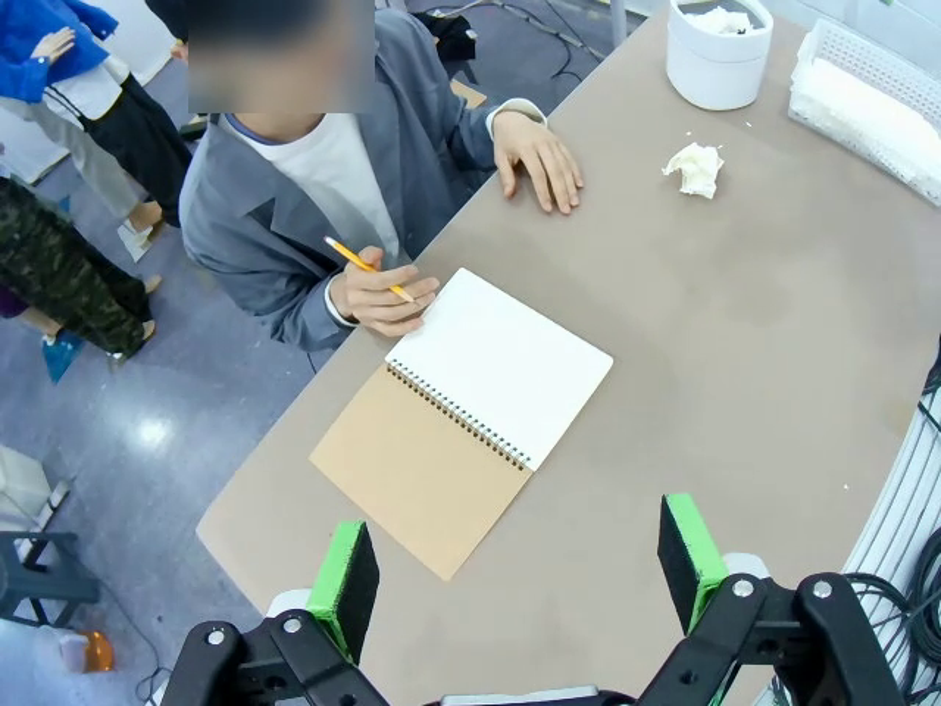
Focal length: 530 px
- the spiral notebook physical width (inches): 11
